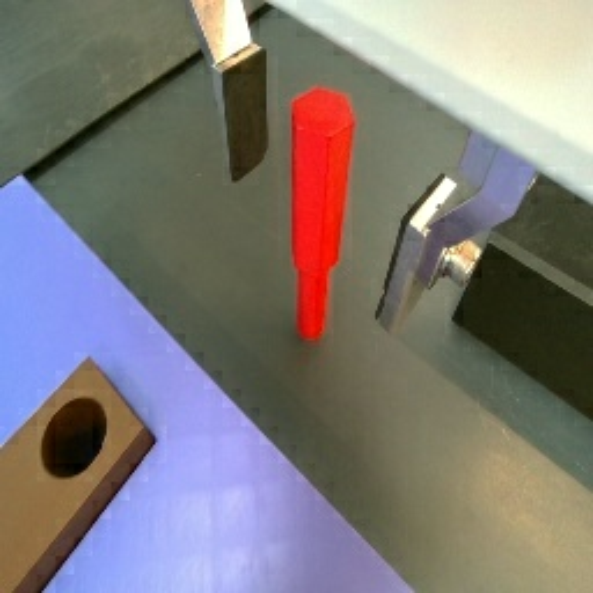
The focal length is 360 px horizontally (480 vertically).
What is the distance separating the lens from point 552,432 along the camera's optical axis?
175 millimetres

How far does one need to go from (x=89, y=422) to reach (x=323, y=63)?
0.30m

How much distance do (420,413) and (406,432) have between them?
1.1cm

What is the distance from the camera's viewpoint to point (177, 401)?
0.12 m

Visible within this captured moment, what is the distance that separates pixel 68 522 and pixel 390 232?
0.20 meters

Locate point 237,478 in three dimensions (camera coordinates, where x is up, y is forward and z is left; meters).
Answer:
(-0.042, 0.113, 0.016)

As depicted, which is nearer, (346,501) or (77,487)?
(77,487)

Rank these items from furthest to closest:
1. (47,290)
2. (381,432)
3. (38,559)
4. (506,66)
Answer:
1. (381,432)
2. (47,290)
3. (38,559)
4. (506,66)

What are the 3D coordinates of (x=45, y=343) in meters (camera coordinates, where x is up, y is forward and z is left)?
(-0.013, 0.134, 0.091)

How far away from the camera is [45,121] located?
0.840ft

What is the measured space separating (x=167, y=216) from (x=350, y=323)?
0.429 feet

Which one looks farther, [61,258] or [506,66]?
[61,258]

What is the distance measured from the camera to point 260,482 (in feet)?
0.37

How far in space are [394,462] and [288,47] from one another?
11.76 inches

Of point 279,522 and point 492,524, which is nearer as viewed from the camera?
point 279,522

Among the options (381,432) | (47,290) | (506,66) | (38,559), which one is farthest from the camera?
(381,432)

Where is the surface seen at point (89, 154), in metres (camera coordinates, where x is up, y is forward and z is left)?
(0.081, 0.269, 0.150)

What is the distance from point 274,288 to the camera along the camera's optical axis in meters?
0.21

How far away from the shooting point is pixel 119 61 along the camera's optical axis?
0.28 metres

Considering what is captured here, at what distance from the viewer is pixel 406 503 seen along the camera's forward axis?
0.16 meters

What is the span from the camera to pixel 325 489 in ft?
0.53

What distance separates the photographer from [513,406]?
0.18 m
